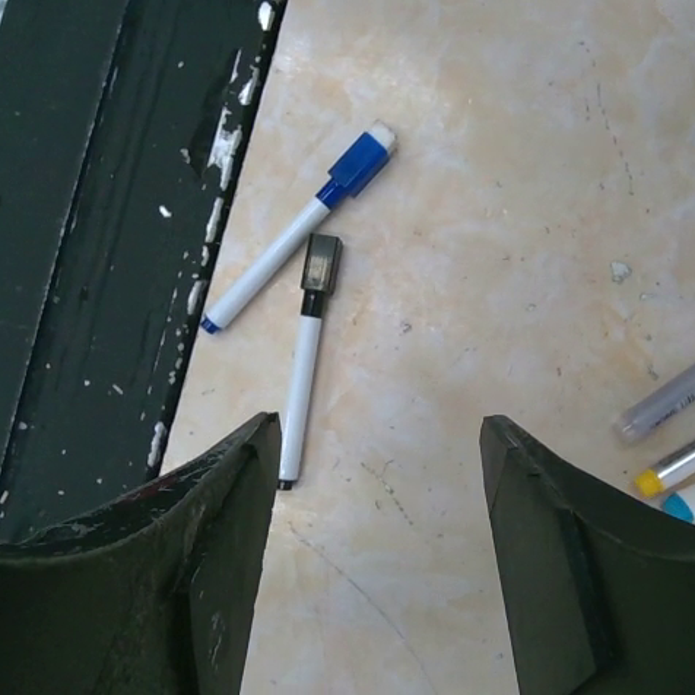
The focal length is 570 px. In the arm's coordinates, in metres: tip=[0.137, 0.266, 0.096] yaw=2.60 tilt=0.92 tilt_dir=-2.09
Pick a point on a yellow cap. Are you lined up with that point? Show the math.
Yellow cap: pixel (649, 482)
Where the gripper would land if lowered straight down: (392, 408)
Offset right in the image ≈ 0.101 m
Offset up in the image ≈ -0.028 m
Image right, in the arm's axes = (cos(yaw), sin(yaw)) = (cos(2.60), sin(2.60)) = (-0.857, 0.516)
Image up, in the arm's axes = (-sin(yaw), cos(yaw)) = (-0.516, -0.857)
Move = offset right × image right + offset up × image up = 0.101 × (-0.857, 0.516) + (-0.028) × (-0.516, -0.857) = (-0.072, 0.076) m
Goal = tip + move = (0.137, 0.266) + (-0.072, 0.076) = (0.065, 0.342) m
Length of the move = √((-0.072)² + 0.076²) = 0.105 m
Lined up (within 0.02 m)? 0.105 ≥ 0.02, so no
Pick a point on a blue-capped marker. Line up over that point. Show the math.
Blue-capped marker: pixel (370, 154)
Where the gripper would land if lowered straight down: (392, 408)
Offset right in the image ≈ -0.009 m
Offset up in the image ≈ 0.102 m
Image right, in the arm's axes = (cos(yaw), sin(yaw)) = (cos(2.60), sin(2.60)) = (-0.857, 0.516)
Image up, in the arm's axes = (-sin(yaw), cos(yaw)) = (-0.516, -0.857)
Move = offset right × image right + offset up × image up = -0.009 × (-0.857, 0.516) + 0.102 × (-0.516, -0.857) = (-0.045, -0.092) m
Goal = tip + move = (0.137, 0.266) + (-0.045, -0.092) = (0.092, 0.174) m
Length of the move = √((-0.045)² + (-0.092)²) = 0.102 m
Lined up already (within 0.02 m)? 0.102 ≥ 0.02, so no
